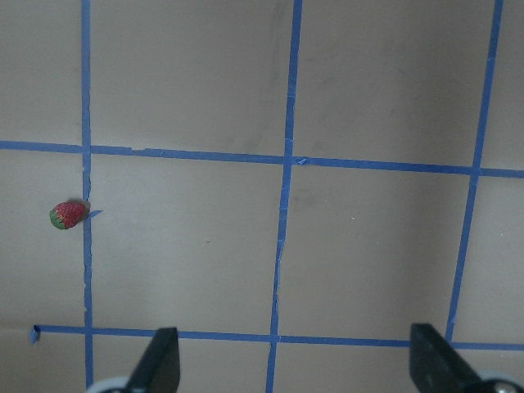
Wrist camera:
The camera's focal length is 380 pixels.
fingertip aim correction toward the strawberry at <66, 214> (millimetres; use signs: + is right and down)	(-245, -8)
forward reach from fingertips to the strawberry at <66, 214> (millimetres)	284
